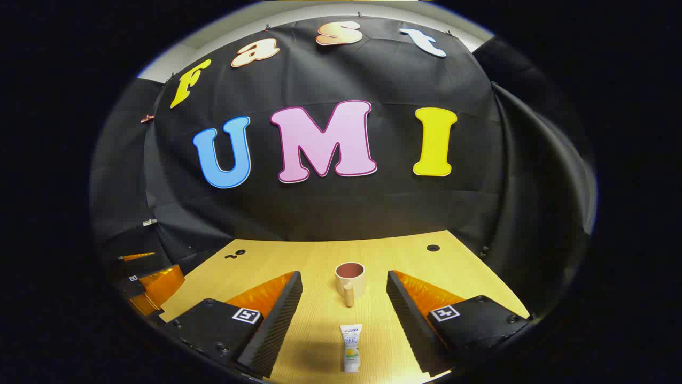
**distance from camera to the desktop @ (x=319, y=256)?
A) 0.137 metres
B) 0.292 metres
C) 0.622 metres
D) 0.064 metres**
C) 0.622 metres

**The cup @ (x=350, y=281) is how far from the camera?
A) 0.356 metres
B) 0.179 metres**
A) 0.356 metres

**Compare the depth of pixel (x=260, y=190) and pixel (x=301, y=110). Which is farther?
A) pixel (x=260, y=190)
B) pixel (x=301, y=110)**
A) pixel (x=260, y=190)

